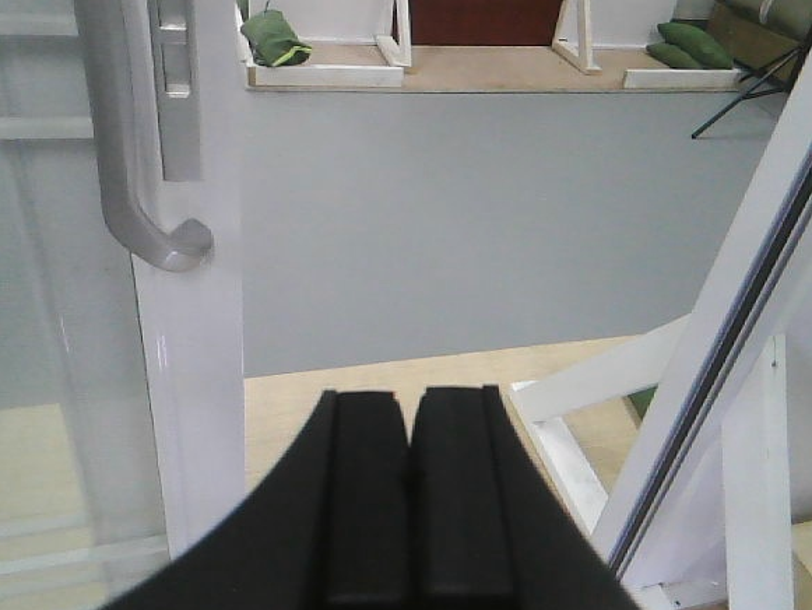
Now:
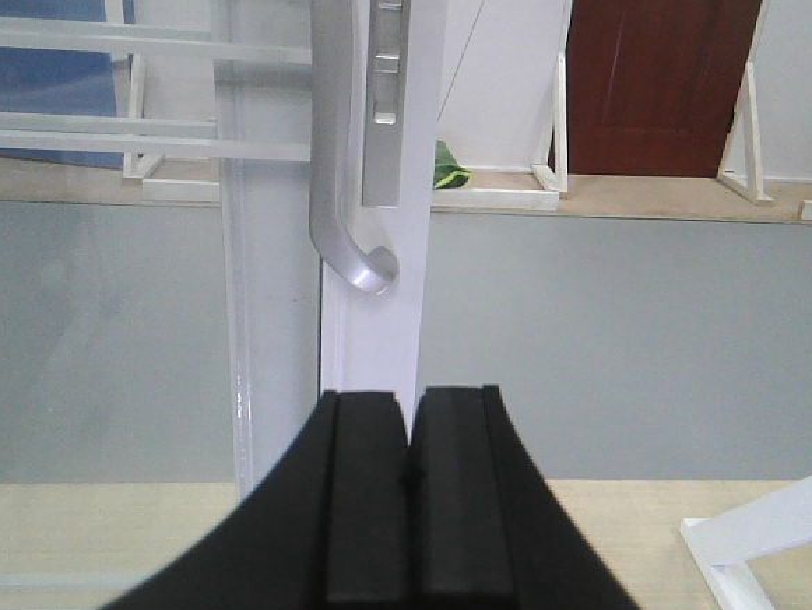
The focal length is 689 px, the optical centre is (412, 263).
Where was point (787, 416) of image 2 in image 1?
[602, 280]
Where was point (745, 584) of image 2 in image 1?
[560, 435]
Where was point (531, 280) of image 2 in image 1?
[377, 163]
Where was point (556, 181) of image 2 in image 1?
[400, 53]
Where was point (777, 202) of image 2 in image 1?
[604, 70]
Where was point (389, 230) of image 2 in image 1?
[197, 201]
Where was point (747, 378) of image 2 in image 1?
[570, 247]
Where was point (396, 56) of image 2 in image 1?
[182, 27]
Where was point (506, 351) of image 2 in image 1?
[354, 239]
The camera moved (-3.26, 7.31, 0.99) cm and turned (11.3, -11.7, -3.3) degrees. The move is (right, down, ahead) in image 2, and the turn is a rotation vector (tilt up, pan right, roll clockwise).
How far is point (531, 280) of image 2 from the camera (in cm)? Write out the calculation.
Match in image 1: (377, 163)
Lens distortion: small
Corrected for the turn = (377, 163) rotated by (-11.3, 11.7, 3.3) degrees = (521, 302)
Parallax in y = 302 - 280 = 22 px
Pixels from centre = 302 - 263 = 39 px
Depth = (focal length * move down - pixels from centre * move ahead) / parallax = (689 * 7.31 - 39 * 0.99) / 22 = (5036.59 - 38.61) / 22 = 4997.98 / 22 = 227.2 cm
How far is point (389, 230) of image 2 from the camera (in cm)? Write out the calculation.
Match in image 1: (197, 201)
Lens distortion: small
Corrected for the turn = (197, 201) rotated by (-11.3, 11.7, 3.3) degrees = (344, 330)
Parallax in y = 330 - 230 = 100 px
Pixels from centre = 330 - 263 = 67 px
Depth = (focal length * move down - pixels from centre * move ahead) / parallax = (689 * 7.31 - 67 * 0.99) / 100 = (5036.59 - 66.33) / 100 = 4970.26 / 100 = 49.7 cm
